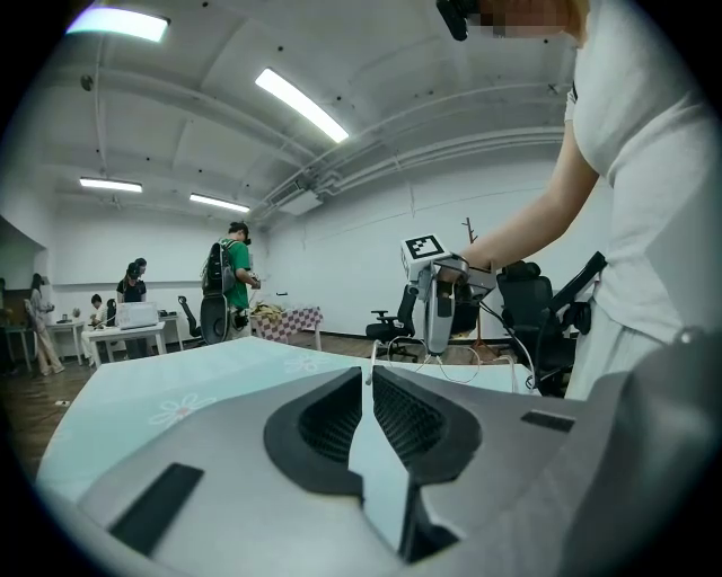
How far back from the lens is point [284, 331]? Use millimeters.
Around 1977 mm.
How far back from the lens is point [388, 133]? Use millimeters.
Around 2082 mm.
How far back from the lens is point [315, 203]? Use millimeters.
Around 3248 mm.
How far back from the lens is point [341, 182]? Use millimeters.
Around 2741 mm.
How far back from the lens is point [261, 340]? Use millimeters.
Around 751 mm.
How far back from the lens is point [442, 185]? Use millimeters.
Around 2381 mm.
